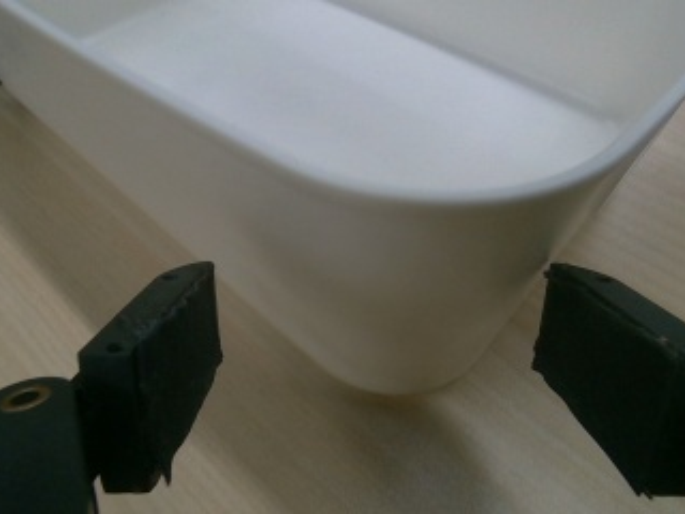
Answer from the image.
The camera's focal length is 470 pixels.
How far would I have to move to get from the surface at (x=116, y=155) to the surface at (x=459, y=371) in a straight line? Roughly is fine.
I'd say 125 mm.
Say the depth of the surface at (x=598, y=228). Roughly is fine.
182 mm.
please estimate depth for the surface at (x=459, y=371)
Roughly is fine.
Depth: 139 mm.
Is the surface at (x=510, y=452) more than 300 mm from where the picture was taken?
No.
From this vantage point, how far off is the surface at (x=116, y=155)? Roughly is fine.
Looks like 145 mm.
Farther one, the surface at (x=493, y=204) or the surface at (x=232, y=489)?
Probably the surface at (x=232, y=489).
